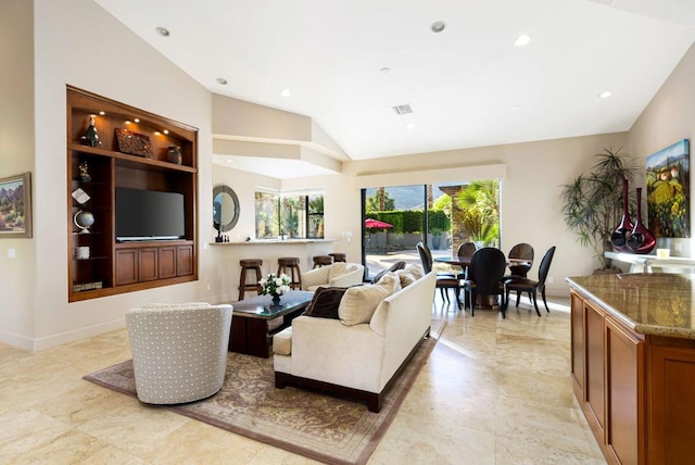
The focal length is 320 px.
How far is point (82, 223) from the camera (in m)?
4.234
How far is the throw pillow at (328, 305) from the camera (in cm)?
260.2
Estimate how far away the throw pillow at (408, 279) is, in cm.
332.5
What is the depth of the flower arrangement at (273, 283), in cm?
371.6
